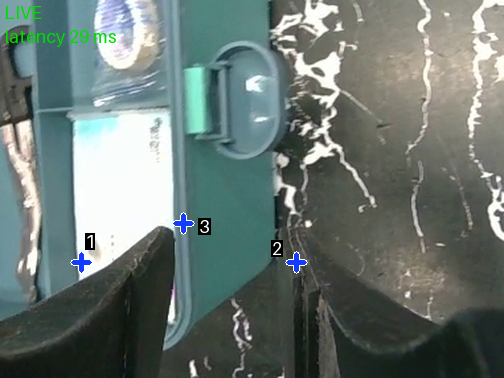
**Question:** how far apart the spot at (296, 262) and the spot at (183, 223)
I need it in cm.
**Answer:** around 11.4 cm

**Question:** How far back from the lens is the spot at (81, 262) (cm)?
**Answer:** around 26.2 cm

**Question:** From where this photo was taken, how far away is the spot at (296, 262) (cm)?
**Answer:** around 11.3 cm

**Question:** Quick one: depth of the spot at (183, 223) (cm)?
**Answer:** around 22.0 cm

